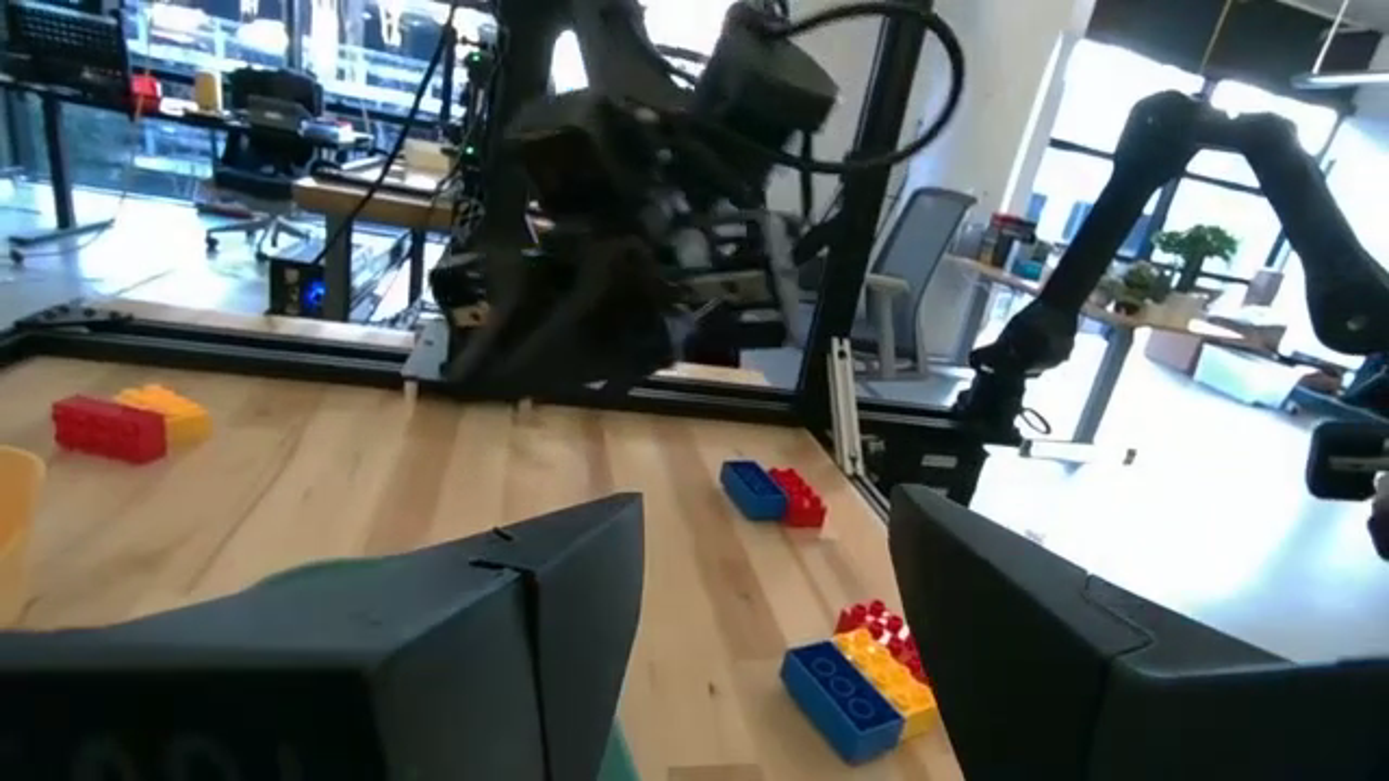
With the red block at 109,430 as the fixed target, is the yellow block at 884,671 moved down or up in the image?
up
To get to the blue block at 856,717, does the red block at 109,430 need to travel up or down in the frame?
down
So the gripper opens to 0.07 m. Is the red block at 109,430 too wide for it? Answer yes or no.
No.
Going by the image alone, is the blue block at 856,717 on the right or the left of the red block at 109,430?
right
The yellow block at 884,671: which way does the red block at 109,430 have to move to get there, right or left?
right
